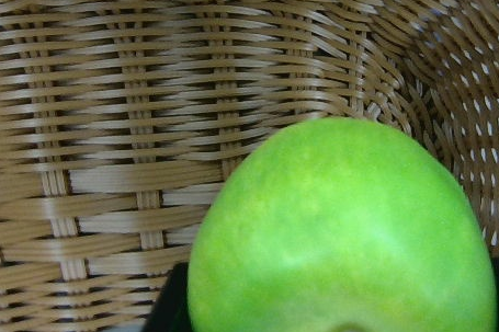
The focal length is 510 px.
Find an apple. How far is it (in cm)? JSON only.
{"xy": [338, 247], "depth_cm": 11.9}
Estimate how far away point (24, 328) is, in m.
0.195
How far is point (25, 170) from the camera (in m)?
0.190
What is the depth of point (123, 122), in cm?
19.4
